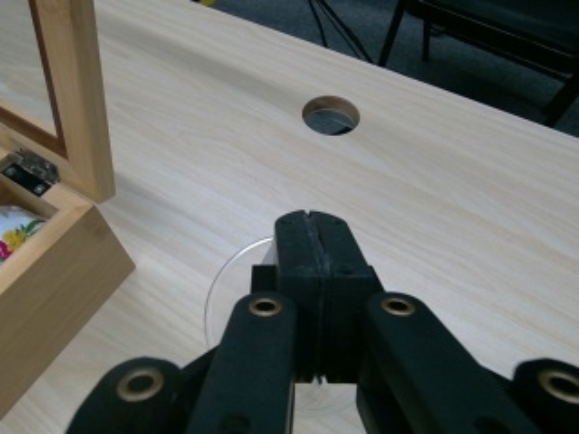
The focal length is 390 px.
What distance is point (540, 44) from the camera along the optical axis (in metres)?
0.811

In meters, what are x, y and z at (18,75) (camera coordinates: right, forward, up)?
(-0.255, 0.357, 0.134)

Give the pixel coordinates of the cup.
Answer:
[228, 272]

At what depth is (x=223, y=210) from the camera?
0.940 ft

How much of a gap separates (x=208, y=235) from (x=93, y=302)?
0.084m

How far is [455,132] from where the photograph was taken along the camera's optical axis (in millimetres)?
338

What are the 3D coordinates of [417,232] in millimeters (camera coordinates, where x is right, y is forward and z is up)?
(90, 283, -11)

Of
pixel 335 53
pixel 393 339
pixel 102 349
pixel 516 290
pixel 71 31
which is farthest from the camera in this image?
pixel 335 53

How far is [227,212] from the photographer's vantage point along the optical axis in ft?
0.936

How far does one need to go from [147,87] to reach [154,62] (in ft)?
0.124

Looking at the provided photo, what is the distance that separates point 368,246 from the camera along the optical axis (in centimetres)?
27.4

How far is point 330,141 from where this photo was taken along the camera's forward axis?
1.074ft

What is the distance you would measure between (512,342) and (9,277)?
275 millimetres

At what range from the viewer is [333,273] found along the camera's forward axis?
0.082 m

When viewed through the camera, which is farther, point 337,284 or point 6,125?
point 6,125

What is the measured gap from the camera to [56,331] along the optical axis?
0.215m

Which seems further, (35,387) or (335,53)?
(335,53)

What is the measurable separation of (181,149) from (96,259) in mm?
128
